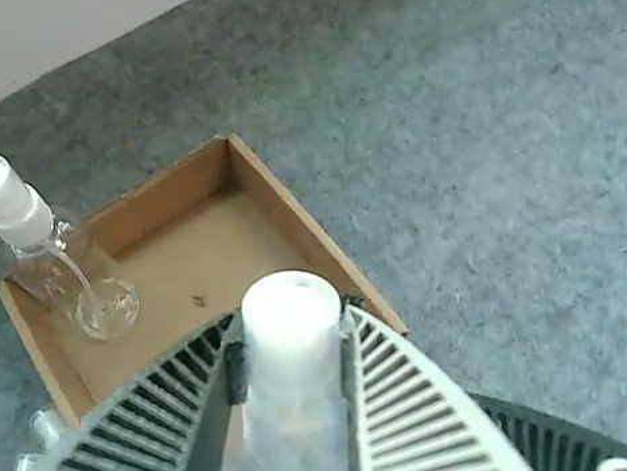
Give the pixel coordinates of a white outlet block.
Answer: This image doesn't seem to have a white outlet block in it.
please estimate depth for the shallow brown cardboard box at 295,218
[centimetres] Tell me briefly.
Answer: About 32.2 cm.
Quick sanity check: the spot at 502,158 more than 19 cm out from the camera? (yes/no)
Answer: yes
